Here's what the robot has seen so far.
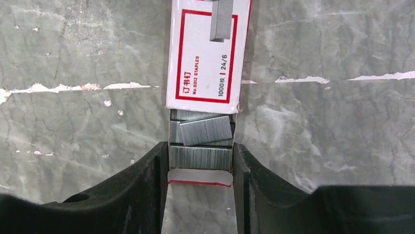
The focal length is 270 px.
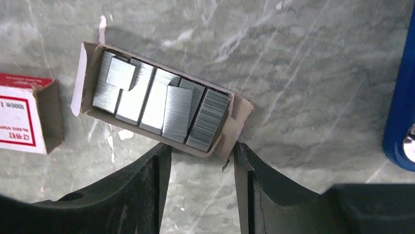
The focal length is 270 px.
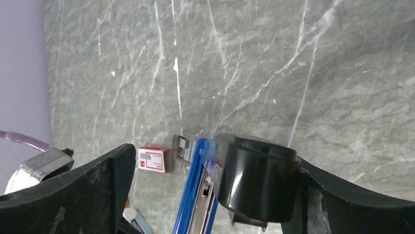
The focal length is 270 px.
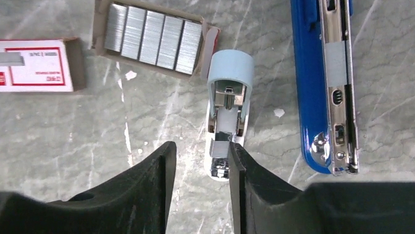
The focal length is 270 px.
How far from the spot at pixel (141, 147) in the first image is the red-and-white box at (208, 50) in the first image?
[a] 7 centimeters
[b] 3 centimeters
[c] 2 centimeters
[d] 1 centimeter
a

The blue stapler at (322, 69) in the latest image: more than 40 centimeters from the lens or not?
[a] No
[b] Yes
a

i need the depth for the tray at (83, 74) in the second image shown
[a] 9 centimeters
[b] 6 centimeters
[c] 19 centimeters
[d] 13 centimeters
d

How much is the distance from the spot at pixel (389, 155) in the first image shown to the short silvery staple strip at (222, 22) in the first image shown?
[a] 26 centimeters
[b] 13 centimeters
b

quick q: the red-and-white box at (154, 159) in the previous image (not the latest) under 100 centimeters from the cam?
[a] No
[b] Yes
b

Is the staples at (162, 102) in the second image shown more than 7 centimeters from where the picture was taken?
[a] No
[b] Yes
b

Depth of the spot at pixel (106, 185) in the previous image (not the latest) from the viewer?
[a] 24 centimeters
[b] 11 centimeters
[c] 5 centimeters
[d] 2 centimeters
b

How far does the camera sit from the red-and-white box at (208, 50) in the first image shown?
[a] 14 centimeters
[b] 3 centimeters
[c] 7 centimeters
a

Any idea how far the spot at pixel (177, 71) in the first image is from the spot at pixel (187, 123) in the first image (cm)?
3 centimeters

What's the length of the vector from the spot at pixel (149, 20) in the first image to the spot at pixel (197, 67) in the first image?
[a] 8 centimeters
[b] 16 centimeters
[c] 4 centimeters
c

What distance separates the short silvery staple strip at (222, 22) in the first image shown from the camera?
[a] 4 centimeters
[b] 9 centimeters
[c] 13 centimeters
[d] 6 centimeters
c

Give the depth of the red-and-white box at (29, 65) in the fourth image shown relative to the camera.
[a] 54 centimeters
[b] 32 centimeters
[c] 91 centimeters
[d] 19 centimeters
d

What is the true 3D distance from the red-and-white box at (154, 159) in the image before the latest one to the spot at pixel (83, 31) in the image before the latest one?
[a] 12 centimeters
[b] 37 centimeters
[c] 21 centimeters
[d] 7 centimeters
b

